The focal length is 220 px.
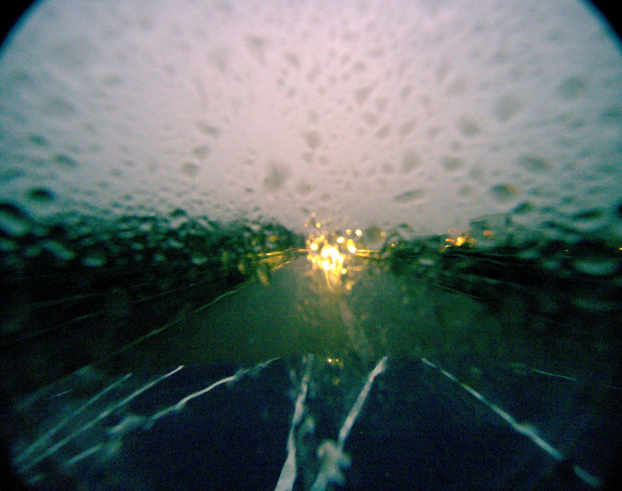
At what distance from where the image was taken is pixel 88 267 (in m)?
65.7

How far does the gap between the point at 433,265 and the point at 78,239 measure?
305 ft

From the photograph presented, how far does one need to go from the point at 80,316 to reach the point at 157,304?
2176 millimetres

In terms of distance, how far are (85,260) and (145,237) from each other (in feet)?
54.6

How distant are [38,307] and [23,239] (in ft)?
276

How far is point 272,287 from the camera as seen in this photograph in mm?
9529

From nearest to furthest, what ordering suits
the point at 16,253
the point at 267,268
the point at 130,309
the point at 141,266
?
the point at 130,309, the point at 267,268, the point at 16,253, the point at 141,266

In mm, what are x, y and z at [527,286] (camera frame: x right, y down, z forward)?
(5480, 973, 5550)

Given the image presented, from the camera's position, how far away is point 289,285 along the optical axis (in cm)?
970

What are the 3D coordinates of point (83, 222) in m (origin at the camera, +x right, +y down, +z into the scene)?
(-68.52, -7.63, 65.47)

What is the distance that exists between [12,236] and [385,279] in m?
84.9

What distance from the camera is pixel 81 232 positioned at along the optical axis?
65186mm

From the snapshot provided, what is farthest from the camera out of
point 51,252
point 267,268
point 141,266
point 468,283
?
point 141,266

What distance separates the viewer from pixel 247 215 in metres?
32.3

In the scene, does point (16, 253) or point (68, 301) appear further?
point (16, 253)

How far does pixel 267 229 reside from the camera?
40146mm

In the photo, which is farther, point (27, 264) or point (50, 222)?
point (50, 222)

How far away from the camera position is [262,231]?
39.1 metres

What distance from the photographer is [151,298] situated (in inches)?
200

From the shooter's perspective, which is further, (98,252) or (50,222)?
(98,252)

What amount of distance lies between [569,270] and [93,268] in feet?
316

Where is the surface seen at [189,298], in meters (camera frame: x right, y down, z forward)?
(-4.23, 1.72, 7.51)

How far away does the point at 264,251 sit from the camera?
30.7 meters
